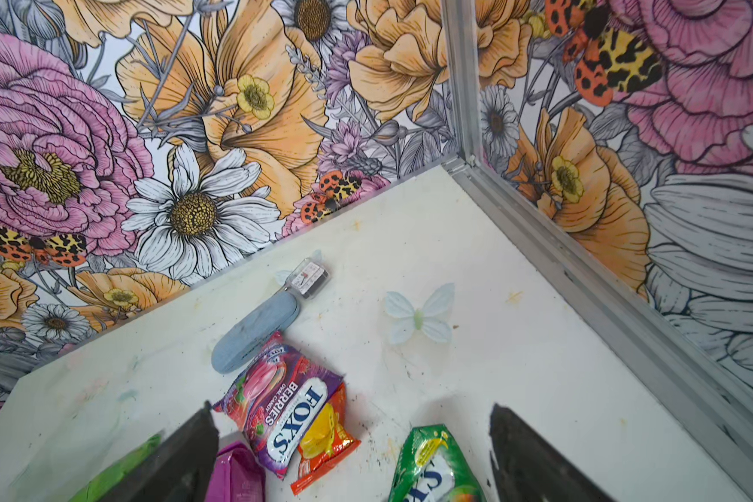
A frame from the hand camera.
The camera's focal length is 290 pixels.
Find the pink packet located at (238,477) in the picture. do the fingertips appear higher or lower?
higher
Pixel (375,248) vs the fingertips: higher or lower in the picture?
higher
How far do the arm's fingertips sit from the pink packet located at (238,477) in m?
0.295 meters
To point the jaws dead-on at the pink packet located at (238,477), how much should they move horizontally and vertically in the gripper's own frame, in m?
left 0.118 meters; down 0.244 meters
